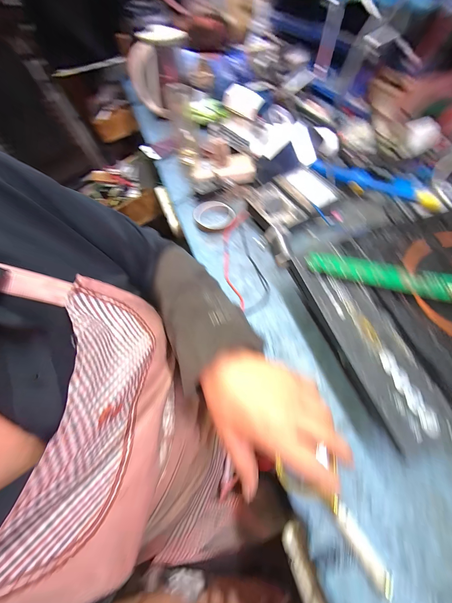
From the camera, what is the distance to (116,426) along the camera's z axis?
219 mm

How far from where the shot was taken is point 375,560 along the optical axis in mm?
215

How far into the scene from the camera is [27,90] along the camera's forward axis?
1.355m

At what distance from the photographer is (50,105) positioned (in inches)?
55.82

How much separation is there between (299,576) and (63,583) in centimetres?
23.6

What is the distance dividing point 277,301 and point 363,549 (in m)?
0.301

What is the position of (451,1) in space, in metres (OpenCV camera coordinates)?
(0.341, -0.454, 0.332)

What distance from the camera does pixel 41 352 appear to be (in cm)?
16.3

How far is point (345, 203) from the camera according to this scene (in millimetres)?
483

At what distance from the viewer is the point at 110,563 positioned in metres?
0.179

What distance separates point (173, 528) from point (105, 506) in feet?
0.606

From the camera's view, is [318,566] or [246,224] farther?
[246,224]

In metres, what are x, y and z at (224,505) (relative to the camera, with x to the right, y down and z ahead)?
(-0.002, 0.370, 0.401)

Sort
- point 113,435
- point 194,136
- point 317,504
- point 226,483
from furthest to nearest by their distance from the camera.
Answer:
point 194,136 → point 226,483 → point 317,504 → point 113,435

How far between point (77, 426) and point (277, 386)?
6.93 inches

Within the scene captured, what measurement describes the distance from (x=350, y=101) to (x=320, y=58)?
8.06 inches

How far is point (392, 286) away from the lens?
29.4 cm

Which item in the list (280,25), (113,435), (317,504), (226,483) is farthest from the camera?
(280,25)

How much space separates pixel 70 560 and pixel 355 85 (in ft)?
3.483

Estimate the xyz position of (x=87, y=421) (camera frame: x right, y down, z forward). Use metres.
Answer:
(-0.104, 0.091, 0.167)

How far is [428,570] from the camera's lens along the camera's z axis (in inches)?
8.48

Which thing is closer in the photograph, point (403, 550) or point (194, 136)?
point (403, 550)
